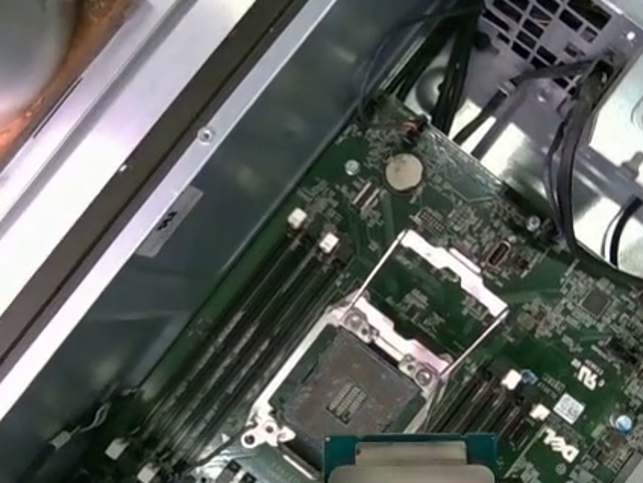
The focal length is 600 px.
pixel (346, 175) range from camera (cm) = 33
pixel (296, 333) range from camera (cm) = 32
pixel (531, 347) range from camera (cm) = 31
